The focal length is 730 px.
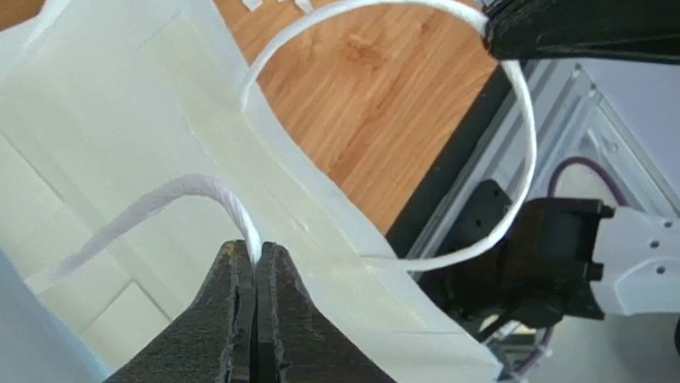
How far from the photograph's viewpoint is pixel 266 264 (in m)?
0.127

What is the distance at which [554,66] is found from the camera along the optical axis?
80.4cm

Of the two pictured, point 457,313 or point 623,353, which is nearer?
point 457,313

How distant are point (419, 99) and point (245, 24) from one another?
0.184 metres

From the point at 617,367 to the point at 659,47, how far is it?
607mm

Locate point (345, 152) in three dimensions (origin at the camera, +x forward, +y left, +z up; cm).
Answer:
(60.9, -0.2, 3.3)

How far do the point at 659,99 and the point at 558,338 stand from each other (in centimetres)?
29.7

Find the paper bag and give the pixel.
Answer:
[37,178]

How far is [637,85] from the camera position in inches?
32.58

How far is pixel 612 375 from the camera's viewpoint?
755 mm

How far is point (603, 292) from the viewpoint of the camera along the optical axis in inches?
20.53

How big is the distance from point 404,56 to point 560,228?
0.721ft

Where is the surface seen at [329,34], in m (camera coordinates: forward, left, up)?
(0.621, 0.010, 0.134)

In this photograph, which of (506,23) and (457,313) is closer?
(506,23)

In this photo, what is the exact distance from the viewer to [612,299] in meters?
0.522

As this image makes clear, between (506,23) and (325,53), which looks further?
(325,53)

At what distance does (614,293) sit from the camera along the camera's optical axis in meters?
0.516

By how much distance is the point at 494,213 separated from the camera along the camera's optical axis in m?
0.686
